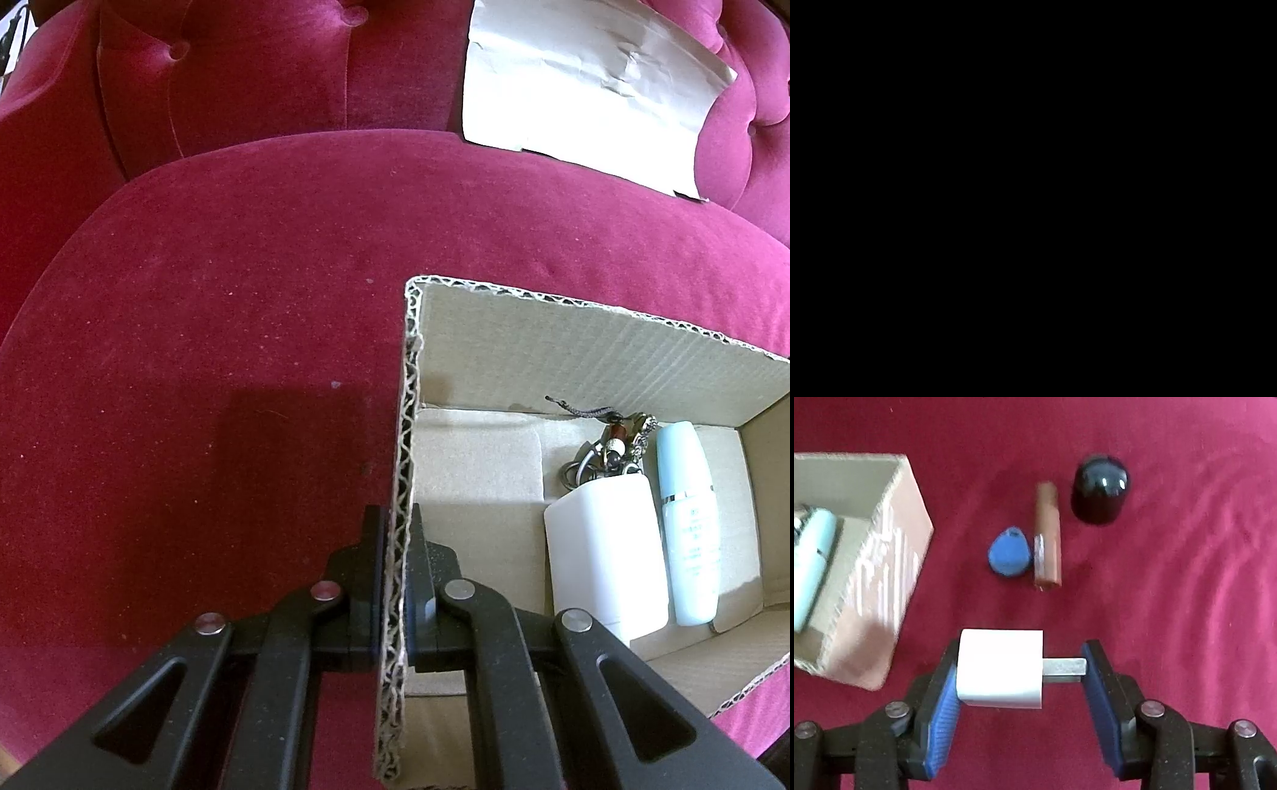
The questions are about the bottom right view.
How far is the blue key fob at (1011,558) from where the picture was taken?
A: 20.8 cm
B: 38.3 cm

A

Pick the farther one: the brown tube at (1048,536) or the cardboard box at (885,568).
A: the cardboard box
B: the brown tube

B

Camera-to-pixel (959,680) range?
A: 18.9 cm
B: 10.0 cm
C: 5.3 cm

B

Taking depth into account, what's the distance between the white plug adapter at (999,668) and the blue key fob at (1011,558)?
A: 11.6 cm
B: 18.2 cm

A

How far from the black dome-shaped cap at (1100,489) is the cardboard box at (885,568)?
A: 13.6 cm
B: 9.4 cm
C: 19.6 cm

A

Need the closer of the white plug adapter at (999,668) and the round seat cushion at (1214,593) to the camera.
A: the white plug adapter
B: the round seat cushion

A

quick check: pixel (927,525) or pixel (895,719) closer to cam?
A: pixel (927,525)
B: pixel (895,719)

B

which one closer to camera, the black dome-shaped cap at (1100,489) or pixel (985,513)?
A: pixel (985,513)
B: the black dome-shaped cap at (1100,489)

B

